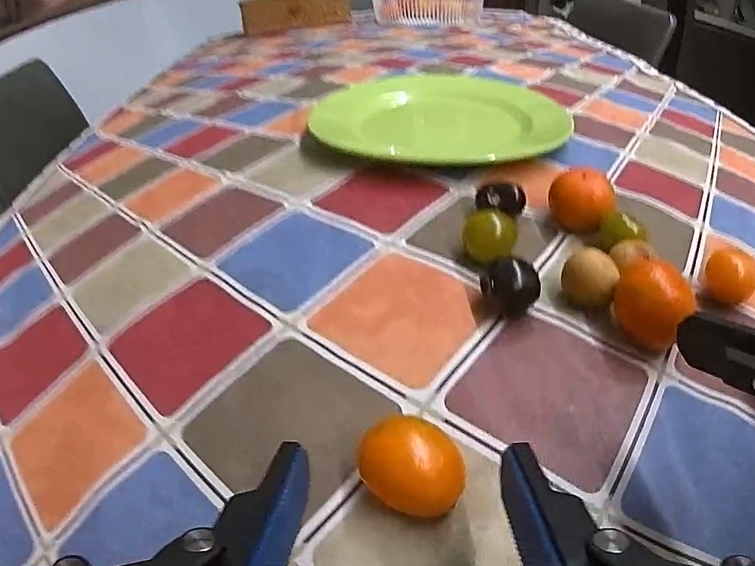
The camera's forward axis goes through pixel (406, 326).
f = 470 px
Query: With axes x forward, y right, z up, give the vector in mm that goes from the camera to the lone mandarin.
Result: 132, 2, -38
